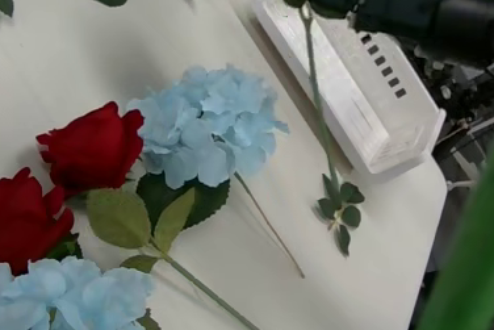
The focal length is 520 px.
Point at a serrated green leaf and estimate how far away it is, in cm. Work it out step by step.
Location: (111, 216)
Endpoints: (88, 218), (149, 218)
Size in the image = 149 - 88 = 61 px
Physical size ≈ 5.1 cm
Depth = focal length * physical size / size in the image = 520 * 5.1 / 61 = 43.5 cm
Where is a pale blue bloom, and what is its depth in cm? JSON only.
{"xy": [212, 129], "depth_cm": 48.4}
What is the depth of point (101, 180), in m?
0.40
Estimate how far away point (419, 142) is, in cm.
85.9
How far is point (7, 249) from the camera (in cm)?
32.2
